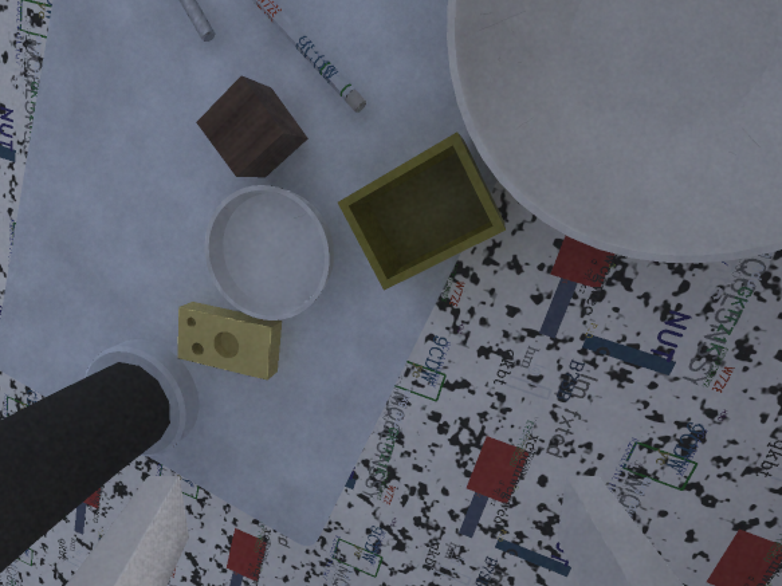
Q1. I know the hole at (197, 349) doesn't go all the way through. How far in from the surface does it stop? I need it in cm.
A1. 0.8

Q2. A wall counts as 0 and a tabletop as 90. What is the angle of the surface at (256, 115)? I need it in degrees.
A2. 90

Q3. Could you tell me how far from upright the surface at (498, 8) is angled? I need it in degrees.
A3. 46

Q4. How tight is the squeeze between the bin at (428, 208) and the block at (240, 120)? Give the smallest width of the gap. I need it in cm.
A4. 5.0

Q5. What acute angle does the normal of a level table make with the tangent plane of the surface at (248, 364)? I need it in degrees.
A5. 90

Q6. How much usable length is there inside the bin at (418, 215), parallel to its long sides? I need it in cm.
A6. 6.1

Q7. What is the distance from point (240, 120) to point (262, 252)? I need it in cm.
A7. 8.7

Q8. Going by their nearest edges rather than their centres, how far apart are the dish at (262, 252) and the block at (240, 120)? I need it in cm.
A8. 0.5

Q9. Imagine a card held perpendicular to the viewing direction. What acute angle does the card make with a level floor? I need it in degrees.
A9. 17

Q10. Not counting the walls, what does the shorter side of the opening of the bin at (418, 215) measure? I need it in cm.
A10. 4.4

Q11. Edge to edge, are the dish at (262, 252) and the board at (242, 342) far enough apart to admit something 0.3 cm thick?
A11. Yes.

